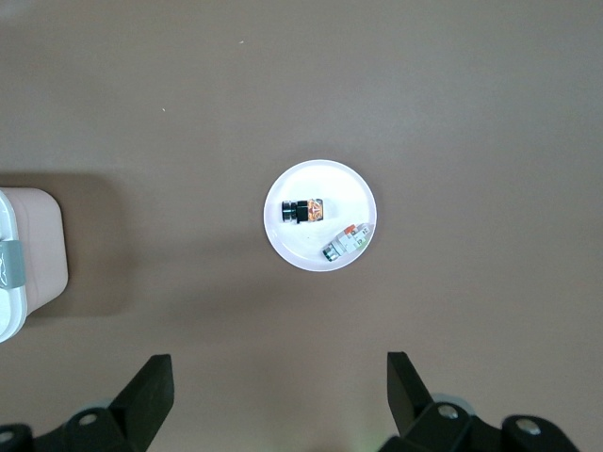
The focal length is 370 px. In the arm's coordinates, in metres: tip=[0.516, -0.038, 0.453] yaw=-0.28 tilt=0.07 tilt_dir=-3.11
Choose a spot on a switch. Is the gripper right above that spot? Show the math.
Switch: at (303, 212)
Going straight down, the gripper lands at: (311, 225)
Offset right in the picture ≈ -0.012 m
Offset up in the picture ≈ 0.025 m
Picture right, in the arm's axes = (cos(yaw), sin(yaw)) = (cos(-0.28), sin(-0.28)) = (0.961, -0.276)
Picture up, in the arm's axes = (-sin(yaw), cos(yaw)) = (0.276, 0.961)
Move = offset right × picture right + offset up × picture up = -0.012 × (0.961, -0.276) + 0.025 × (0.276, 0.961) = (-0.005, 0.027) m
Goal = tip + move = (0.516, -0.038) + (-0.005, 0.027) = (0.511, -0.011) m
Length of the move = √((-0.005)² + 0.027²) = 0.027 m
Lined up (within 0.02 m)? 0.027 ≥ 0.02, so no
